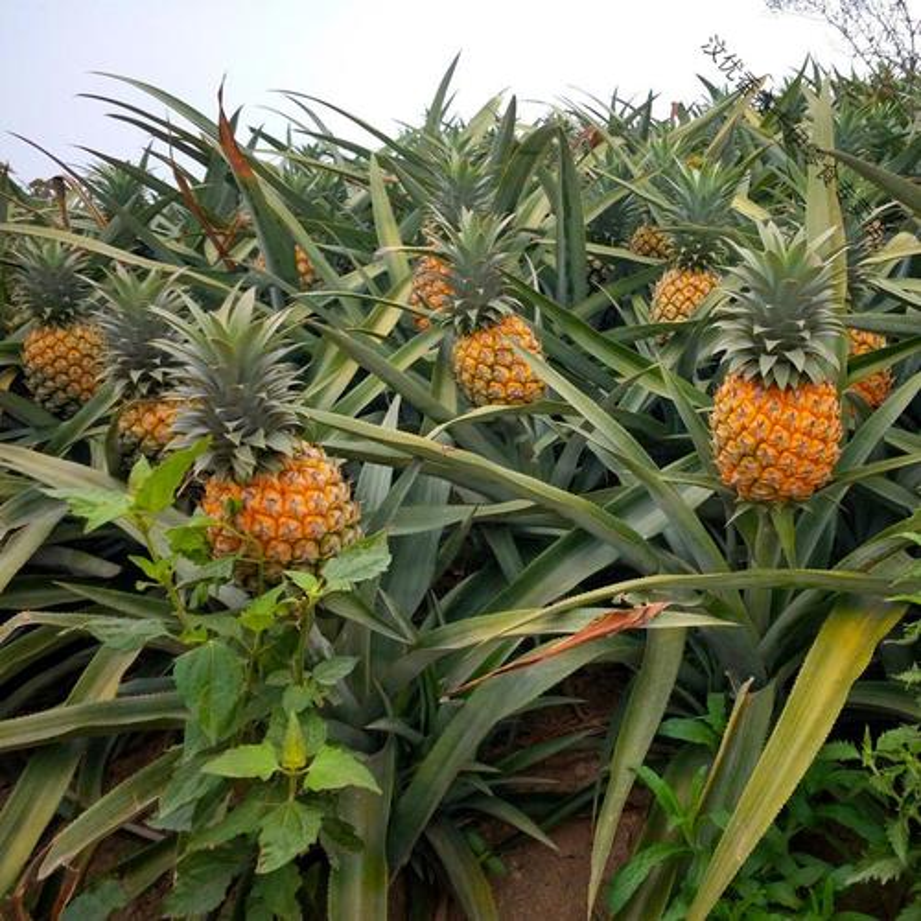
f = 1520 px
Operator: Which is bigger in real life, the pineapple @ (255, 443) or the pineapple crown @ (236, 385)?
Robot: the pineapple
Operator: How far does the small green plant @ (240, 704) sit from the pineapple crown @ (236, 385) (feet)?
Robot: 0.9 ft
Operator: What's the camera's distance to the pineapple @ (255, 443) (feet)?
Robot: 4.2 ft
